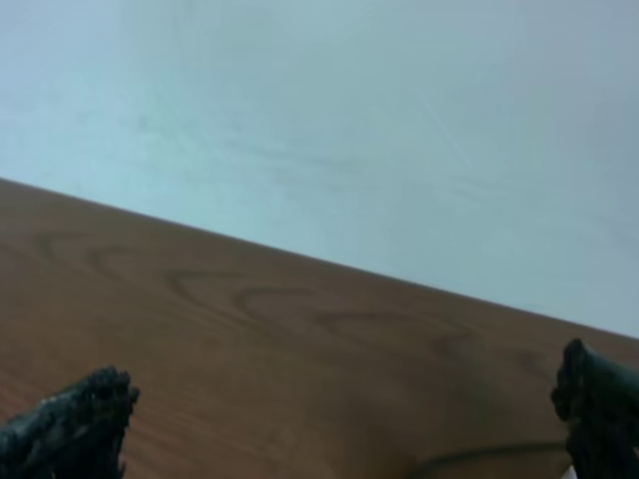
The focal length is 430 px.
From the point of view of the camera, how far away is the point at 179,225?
0.644 meters

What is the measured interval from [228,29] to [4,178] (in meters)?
0.484

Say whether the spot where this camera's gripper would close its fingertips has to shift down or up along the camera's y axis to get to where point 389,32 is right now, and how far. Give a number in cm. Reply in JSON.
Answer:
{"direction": "up", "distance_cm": 24.0}

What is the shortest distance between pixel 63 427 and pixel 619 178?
510 mm

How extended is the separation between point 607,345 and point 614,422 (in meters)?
0.532

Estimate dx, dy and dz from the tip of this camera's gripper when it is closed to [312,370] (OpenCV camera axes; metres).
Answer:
(-0.009, 0.101, 0.352)

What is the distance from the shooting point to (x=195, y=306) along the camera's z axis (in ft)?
1.675

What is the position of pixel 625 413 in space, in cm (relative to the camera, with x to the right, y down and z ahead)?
(5.0, 2.8, 6.9)

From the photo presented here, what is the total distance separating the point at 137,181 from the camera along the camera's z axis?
616 millimetres

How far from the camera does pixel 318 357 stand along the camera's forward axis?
46.1 cm

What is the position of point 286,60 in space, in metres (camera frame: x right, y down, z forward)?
(-0.035, -0.194, 0.468)

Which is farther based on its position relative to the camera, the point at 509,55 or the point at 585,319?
the point at 585,319

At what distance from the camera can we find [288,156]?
1.727 ft

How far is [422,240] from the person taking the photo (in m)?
0.534

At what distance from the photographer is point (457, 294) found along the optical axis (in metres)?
0.560

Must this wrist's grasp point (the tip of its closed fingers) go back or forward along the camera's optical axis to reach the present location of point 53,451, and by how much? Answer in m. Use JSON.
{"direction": "back", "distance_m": 0.019}

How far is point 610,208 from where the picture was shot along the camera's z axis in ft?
1.475

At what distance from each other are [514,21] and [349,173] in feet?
0.741

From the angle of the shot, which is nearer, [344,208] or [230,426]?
[230,426]

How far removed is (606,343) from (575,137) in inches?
10.04

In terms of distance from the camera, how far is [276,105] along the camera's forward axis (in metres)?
0.497

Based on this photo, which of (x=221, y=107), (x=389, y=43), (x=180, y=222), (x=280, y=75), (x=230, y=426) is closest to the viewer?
(x=230, y=426)

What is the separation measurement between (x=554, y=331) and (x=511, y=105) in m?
0.278

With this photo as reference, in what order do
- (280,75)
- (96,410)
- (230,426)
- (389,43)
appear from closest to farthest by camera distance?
1. (96,410)
2. (230,426)
3. (389,43)
4. (280,75)

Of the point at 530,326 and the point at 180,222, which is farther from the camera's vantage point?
the point at 180,222

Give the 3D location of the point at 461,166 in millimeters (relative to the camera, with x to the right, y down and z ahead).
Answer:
(157, -80, 474)

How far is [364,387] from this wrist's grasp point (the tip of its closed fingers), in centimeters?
35.9
